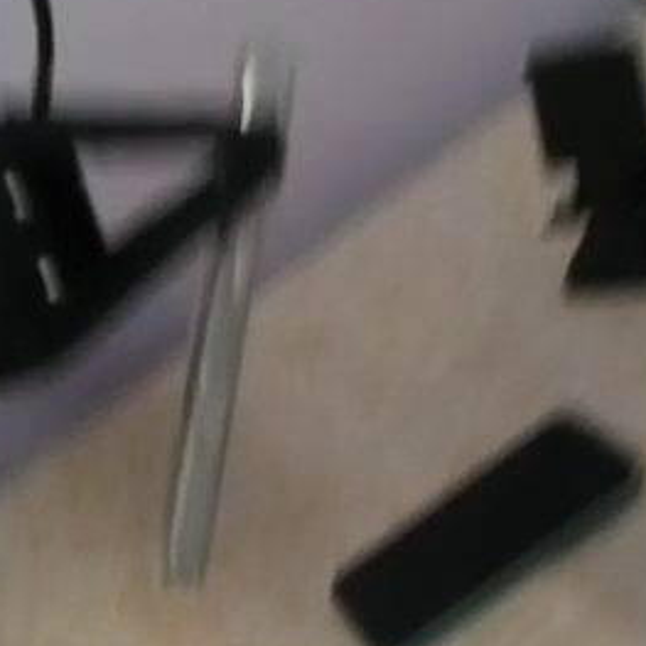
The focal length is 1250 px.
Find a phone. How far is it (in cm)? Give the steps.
Pixel: (563, 480)
Edge pixels: (354, 627), (613, 444)
Size in the image = √((613 - 354)² + (627 - 444)²) = 317 px
Real size ≈ 14.4 cm
Depth = focal length × real size / size in the image = 1250 × 14.4 / 317 = 56.8 cm
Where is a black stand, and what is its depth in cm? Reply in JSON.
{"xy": [644, 197], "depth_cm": 65.0}
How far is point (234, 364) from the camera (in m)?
0.309
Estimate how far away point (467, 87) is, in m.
0.921
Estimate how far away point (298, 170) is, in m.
0.881
